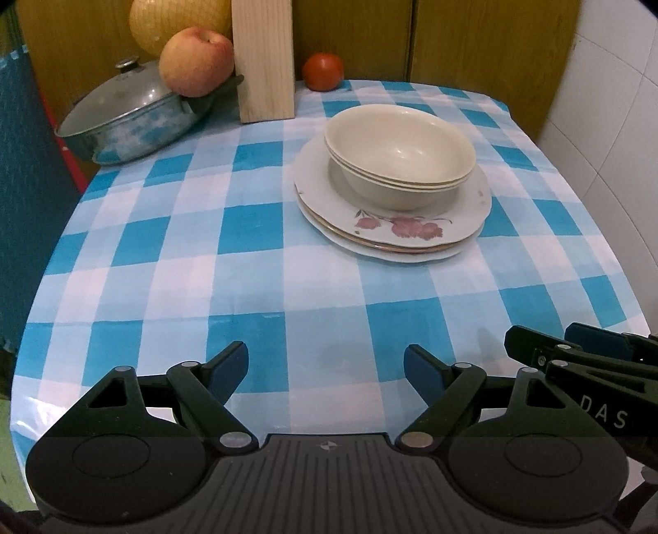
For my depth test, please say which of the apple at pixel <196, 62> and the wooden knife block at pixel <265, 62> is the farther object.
the wooden knife block
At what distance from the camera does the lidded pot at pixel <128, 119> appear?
about 9.9 in
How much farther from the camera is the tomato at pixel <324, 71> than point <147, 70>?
about 3.6 in
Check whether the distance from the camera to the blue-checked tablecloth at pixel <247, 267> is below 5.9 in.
no
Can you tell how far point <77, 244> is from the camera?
about 9.7 in
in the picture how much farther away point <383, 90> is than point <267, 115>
about 3.0 in
